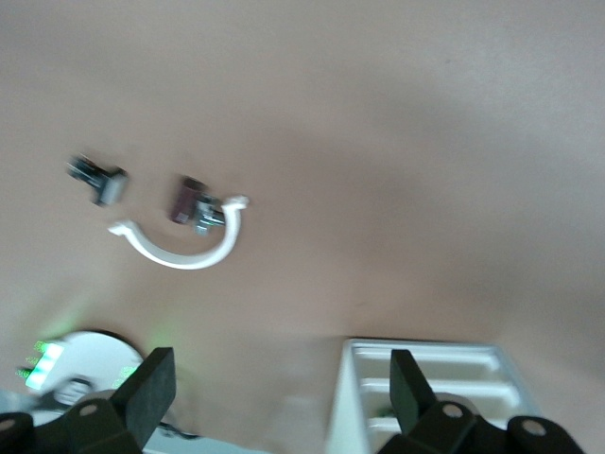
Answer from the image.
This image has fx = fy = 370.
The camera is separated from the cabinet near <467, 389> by 601 mm.
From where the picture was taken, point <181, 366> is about 703 mm away.
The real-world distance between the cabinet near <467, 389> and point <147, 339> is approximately 562 mm.
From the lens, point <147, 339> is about 664 mm away.
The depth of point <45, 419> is 527 mm.
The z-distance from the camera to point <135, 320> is 640 mm.
